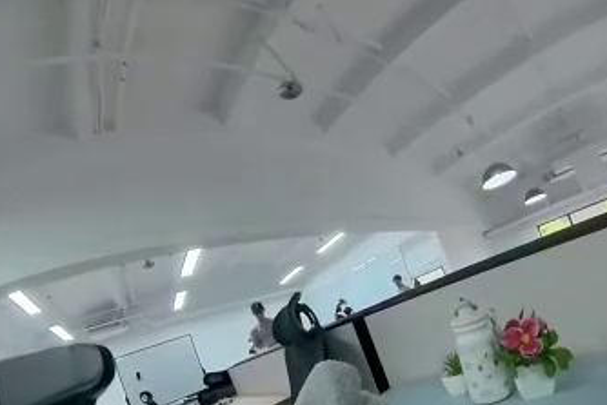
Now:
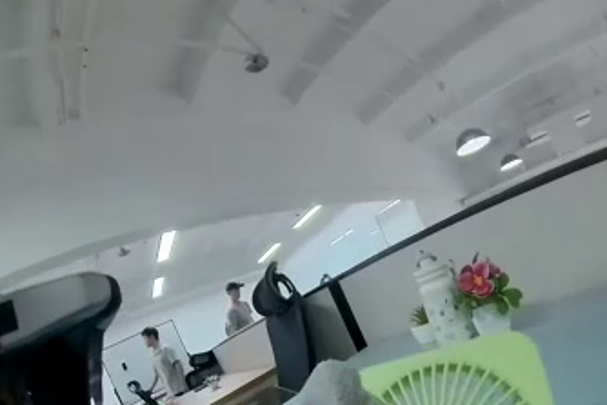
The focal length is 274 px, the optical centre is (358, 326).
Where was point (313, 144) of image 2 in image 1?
[341, 172]
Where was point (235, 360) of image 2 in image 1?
[249, 384]
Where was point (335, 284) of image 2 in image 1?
[359, 320]
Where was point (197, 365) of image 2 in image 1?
[211, 384]
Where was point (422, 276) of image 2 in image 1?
[460, 327]
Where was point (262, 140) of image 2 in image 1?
[292, 166]
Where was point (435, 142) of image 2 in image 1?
[461, 175]
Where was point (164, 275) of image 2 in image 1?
[186, 289]
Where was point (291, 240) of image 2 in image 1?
[314, 264]
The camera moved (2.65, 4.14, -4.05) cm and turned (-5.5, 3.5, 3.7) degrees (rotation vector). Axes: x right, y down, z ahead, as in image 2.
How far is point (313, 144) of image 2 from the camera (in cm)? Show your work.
Same point in image 1: (341, 172)
Lens distortion: too large to triangulate
Depth ~ 318.8 cm
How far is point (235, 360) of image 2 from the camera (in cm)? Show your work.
Same point in image 1: (249, 384)
Lens distortion: too large to triangulate
Depth ~ 186.5 cm
